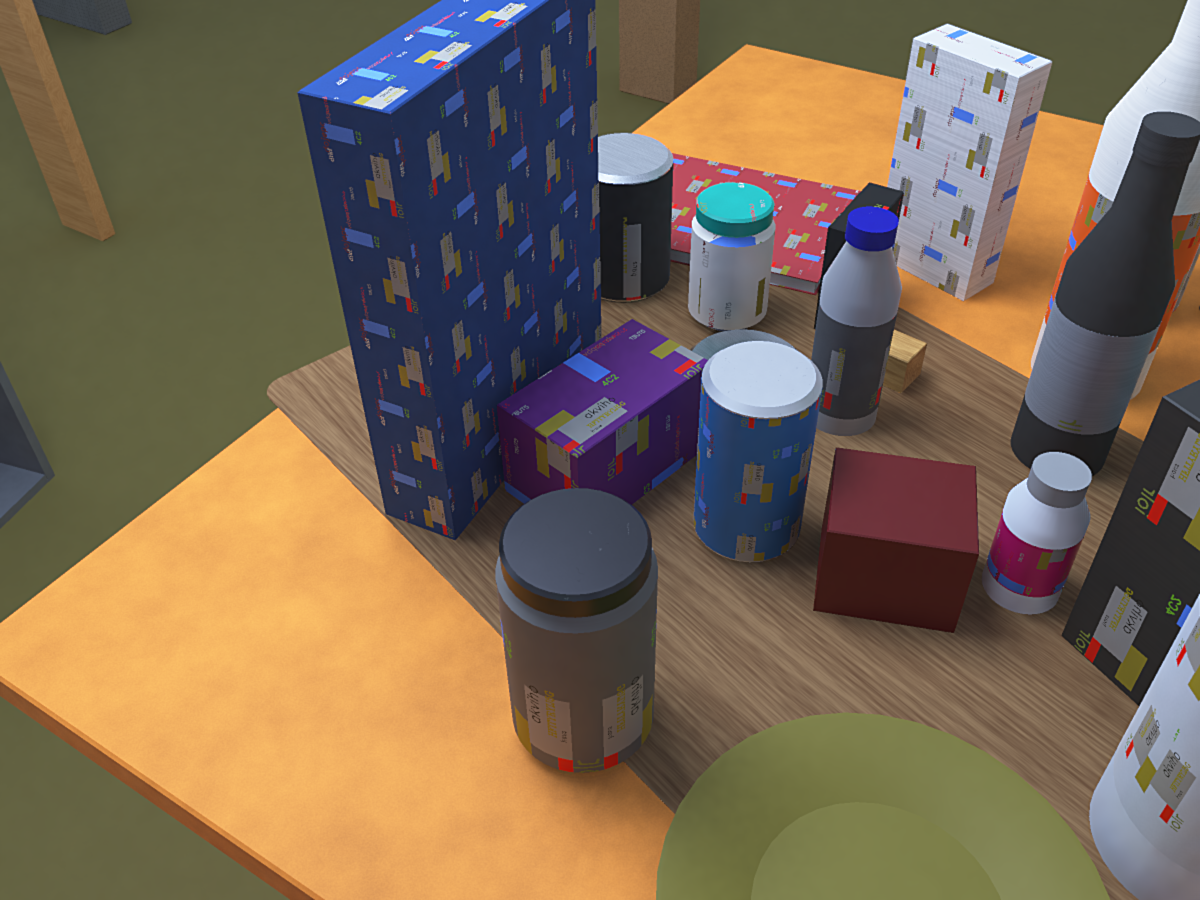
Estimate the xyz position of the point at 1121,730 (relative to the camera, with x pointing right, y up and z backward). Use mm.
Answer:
(272, -146, -579)

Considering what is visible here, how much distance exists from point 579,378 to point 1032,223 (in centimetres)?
48.7

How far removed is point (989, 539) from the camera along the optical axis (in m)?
0.680

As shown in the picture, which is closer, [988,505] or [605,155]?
[988,505]

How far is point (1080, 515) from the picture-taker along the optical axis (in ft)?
1.946

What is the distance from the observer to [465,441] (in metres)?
0.657

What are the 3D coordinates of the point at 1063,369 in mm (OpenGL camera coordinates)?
(279, 48, -669)

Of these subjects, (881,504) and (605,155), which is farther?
(605,155)

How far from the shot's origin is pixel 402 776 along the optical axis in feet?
1.858

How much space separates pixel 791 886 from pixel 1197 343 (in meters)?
0.545

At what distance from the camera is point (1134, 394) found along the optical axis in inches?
30.45

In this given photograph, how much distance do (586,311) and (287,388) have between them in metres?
0.224

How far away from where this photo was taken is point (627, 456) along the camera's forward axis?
2.208ft

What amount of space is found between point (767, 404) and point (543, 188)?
18.9cm

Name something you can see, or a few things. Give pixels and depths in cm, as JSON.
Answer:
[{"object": "can", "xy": [755, 449], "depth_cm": 60.3}, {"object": "box", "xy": [460, 231], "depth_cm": 58.1}]

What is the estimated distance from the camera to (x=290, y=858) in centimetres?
53.5

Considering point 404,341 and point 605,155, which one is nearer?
point 404,341

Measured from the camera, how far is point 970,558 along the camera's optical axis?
58.5 centimetres
